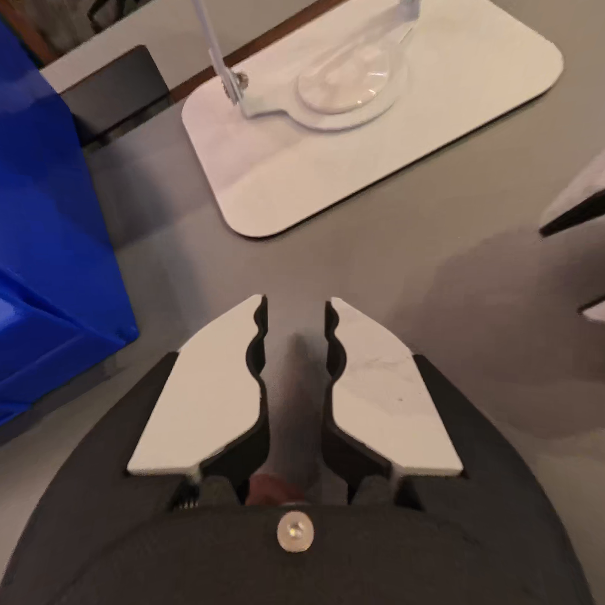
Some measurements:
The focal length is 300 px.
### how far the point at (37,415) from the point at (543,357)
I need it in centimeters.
27.9

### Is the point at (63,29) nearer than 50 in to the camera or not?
No

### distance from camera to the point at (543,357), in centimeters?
13.6

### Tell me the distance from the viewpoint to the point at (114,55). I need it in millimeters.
321

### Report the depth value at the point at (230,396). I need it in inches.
3.0

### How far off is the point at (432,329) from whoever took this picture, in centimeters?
15.1

